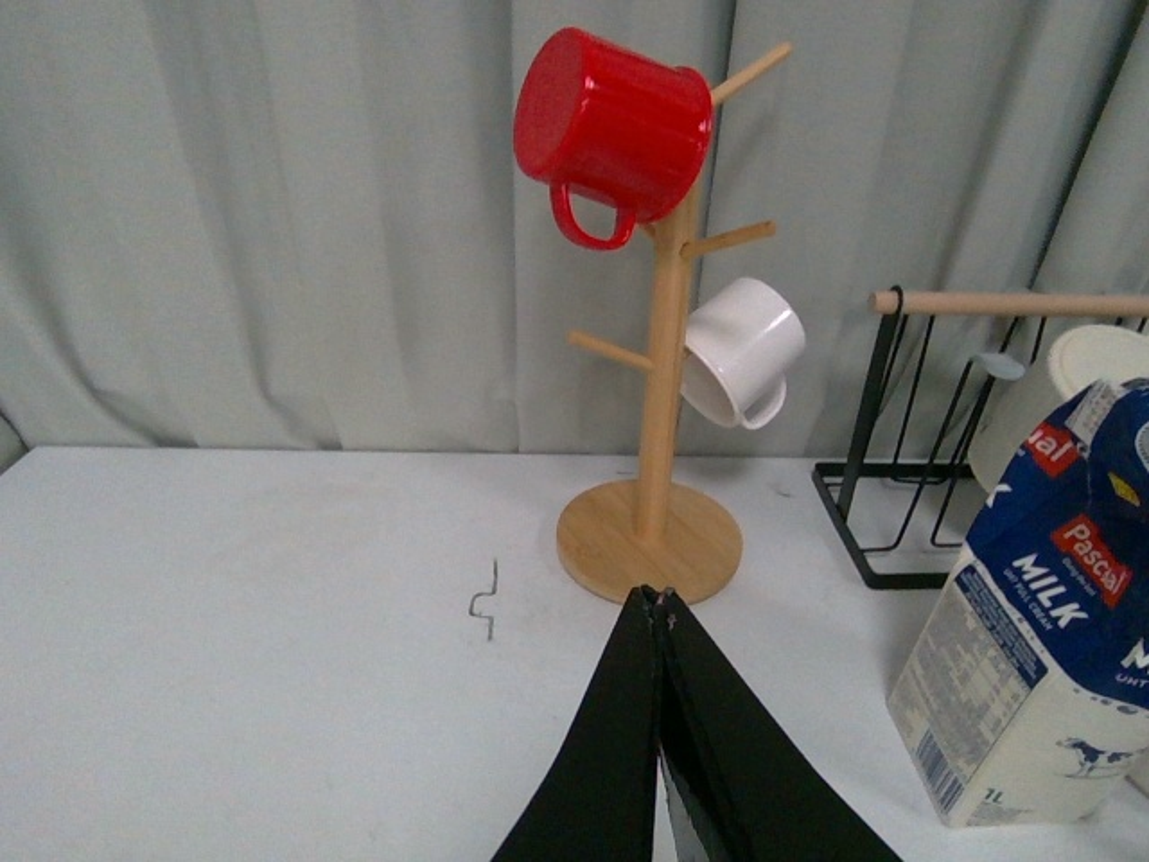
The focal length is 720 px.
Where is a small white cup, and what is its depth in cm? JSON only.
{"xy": [744, 336], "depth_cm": 41.4}
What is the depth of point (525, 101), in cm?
32.9
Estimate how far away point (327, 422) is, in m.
0.567
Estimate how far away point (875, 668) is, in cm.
41.1
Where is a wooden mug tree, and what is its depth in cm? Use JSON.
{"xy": [640, 530], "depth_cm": 47.8}
